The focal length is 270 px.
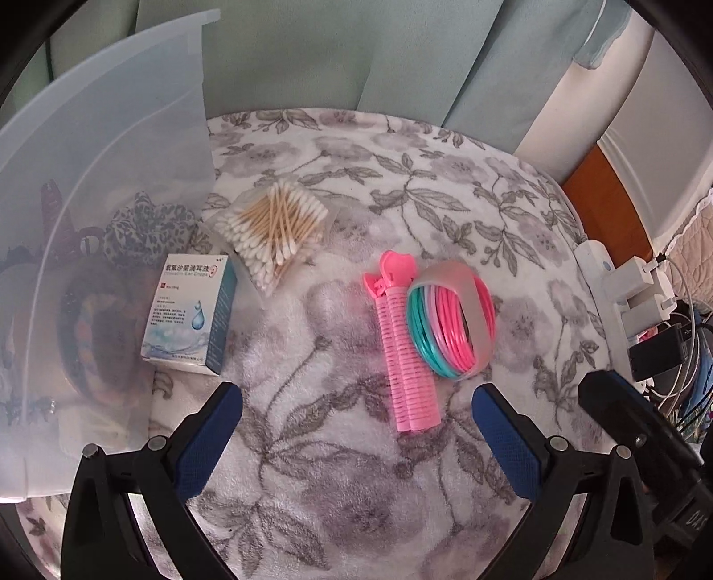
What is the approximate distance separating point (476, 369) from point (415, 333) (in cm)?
4.2

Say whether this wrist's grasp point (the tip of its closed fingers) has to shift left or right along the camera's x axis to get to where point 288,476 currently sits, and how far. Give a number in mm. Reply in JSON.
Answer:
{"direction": "left", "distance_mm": 37}

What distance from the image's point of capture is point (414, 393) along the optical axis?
0.138 metres

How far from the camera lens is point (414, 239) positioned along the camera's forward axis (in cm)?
21.0

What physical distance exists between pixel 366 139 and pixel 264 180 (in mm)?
128

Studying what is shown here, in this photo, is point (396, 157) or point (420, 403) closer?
point (420, 403)

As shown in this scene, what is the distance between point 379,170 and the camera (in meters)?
0.245

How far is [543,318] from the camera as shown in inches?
7.70

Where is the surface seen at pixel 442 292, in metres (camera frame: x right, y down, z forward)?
(0.045, -0.007, 0.135)

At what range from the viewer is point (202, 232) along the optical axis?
19.1 cm

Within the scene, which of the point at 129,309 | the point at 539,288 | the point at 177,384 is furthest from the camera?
the point at 539,288

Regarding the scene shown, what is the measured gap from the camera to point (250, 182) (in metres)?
0.219

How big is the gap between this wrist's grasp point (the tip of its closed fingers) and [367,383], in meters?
0.030

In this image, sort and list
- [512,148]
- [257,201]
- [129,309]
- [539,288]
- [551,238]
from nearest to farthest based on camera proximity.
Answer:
[129,309] < [257,201] < [539,288] < [551,238] < [512,148]

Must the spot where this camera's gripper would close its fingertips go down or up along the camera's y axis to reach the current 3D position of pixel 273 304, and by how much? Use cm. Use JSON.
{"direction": "up", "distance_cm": 3.6}

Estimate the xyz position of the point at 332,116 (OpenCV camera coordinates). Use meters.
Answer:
(-0.026, -0.225, 0.267)

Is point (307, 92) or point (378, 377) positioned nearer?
point (378, 377)

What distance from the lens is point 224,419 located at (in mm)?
89

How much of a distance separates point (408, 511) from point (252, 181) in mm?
282

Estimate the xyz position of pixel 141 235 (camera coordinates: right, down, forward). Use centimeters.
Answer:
(-12.2, -4.1, 11.8)

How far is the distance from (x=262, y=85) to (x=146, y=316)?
0.280 meters

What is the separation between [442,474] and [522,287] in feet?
0.544

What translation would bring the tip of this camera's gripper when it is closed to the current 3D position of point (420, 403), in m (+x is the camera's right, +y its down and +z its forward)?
(0.035, 0.016, 0.006)

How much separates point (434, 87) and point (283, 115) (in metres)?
0.180

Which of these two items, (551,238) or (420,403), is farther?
(551,238)

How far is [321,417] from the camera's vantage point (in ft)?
0.480

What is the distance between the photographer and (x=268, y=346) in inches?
6.30
